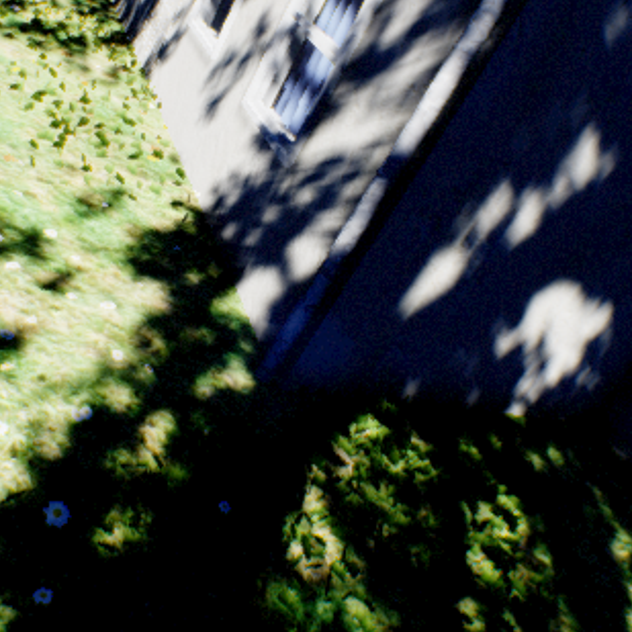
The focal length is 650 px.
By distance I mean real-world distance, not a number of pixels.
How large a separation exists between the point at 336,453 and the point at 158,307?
1.39 meters

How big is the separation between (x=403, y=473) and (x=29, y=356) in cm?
227

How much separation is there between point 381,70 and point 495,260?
1.34m

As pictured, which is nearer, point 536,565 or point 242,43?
point 536,565

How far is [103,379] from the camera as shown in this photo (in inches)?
137

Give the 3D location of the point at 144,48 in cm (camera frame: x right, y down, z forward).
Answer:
(-215, -335, 754)

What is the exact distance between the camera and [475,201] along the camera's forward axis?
370cm

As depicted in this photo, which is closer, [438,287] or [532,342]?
[438,287]

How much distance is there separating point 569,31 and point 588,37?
0.13 metres

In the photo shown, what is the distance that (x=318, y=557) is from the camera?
3.40 meters

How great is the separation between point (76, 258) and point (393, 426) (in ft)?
7.47

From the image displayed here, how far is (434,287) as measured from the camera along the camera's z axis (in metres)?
4.08

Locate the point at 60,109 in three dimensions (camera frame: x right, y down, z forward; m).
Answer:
(-2.32, -1.87, 5.47)

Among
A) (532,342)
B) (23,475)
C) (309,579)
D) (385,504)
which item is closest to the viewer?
(23,475)

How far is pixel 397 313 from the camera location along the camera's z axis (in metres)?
4.12

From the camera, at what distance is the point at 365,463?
13.4 ft

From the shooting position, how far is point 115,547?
2.85 metres

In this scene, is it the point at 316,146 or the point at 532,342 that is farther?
the point at 532,342

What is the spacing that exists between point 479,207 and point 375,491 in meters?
1.69

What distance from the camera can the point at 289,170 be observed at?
4.41 m

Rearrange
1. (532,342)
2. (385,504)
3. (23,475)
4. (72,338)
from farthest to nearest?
(532,342) > (385,504) > (72,338) > (23,475)

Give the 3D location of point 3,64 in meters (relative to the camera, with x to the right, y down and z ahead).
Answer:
(-3.04, -2.43, 5.71)

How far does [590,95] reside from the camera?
348 cm
